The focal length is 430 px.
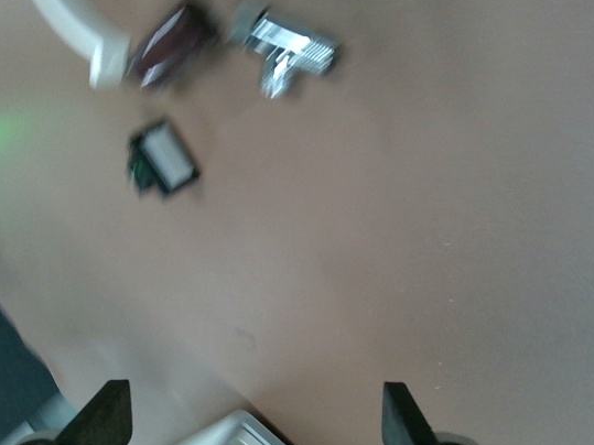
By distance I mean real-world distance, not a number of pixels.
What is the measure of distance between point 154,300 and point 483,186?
336mm

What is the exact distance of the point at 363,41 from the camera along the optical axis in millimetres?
227

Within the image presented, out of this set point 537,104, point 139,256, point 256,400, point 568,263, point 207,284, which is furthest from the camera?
point 256,400

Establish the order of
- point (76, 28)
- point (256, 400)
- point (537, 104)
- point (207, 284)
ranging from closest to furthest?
point (537, 104) < point (76, 28) < point (207, 284) < point (256, 400)

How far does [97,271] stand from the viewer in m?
0.460

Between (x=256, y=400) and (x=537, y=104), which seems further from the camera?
(x=256, y=400)

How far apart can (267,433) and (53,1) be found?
42.7 cm

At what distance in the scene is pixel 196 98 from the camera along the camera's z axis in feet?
0.956

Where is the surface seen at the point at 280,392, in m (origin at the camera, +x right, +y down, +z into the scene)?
(-0.017, 0.169, 0.416)

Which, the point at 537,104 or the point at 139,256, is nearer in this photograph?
the point at 537,104

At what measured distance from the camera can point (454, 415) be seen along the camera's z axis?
1.063 feet

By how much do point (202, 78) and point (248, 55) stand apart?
4.0 cm

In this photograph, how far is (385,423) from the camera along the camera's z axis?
0.476 ft

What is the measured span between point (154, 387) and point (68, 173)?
29.6 cm

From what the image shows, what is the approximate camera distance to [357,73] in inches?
9.28

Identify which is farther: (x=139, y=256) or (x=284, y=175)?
(x=139, y=256)

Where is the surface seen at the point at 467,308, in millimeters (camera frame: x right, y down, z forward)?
(110, 56, 274)

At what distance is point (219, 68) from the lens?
272 mm

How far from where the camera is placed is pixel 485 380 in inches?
11.60

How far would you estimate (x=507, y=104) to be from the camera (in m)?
0.211

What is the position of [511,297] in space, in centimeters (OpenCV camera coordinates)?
(12.9, 4.5, 25.7)

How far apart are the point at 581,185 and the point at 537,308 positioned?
80 millimetres

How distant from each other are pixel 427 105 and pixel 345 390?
9.94 inches
